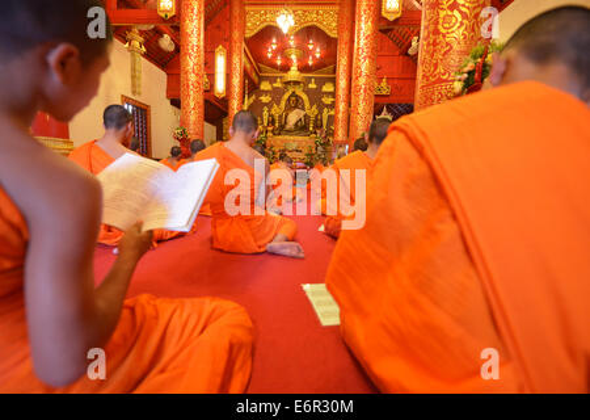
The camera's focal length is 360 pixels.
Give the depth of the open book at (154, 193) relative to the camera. 788 mm
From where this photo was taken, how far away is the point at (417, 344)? 669 mm
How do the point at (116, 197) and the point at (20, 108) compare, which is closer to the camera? the point at (20, 108)
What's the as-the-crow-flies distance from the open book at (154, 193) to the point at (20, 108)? 293 mm
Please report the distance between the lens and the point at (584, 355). 556 mm
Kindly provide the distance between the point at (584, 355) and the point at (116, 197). 868 mm
